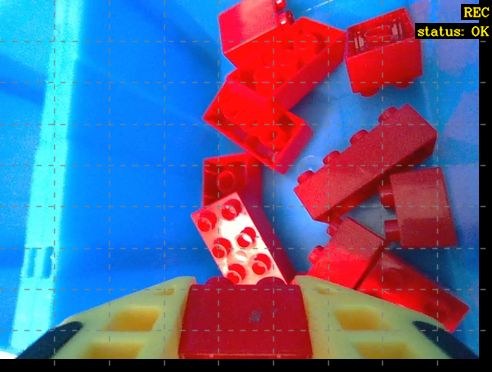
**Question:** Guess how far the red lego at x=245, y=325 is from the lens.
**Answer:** roughly 7.0 cm

